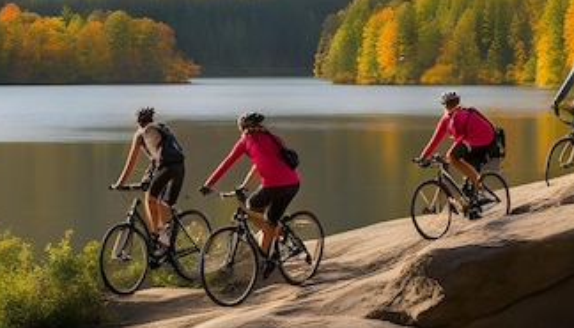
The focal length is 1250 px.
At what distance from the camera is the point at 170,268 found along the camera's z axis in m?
19.3

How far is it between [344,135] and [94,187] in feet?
85.2

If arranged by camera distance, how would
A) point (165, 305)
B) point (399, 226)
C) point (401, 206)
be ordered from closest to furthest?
point (165, 305) → point (399, 226) → point (401, 206)

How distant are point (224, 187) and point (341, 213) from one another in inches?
240

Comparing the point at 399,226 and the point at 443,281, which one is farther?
the point at 399,226

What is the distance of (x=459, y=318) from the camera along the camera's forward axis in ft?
46.5

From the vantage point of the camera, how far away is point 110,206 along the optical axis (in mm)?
36928

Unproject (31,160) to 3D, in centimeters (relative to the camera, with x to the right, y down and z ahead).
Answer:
(-1087, -14, 5234)

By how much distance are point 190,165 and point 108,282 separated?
99.9ft

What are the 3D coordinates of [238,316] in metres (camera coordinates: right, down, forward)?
(-0.58, 1.81, 14.82)

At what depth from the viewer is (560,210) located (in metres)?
15.6

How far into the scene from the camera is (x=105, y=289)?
17798mm

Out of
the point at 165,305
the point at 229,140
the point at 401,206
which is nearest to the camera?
the point at 165,305

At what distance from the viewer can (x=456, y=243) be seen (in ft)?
47.8

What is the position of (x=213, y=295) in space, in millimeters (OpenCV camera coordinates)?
(-976, 1739, 16525)

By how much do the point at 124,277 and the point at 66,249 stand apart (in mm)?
947

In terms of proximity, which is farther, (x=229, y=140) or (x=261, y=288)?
(x=229, y=140)

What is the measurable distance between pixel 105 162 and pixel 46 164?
2406 millimetres

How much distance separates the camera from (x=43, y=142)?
203 feet

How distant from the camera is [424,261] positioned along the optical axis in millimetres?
14267

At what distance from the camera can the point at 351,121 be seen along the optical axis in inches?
3140

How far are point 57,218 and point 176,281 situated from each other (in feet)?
51.3

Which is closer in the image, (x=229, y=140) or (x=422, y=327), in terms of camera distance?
(x=422, y=327)
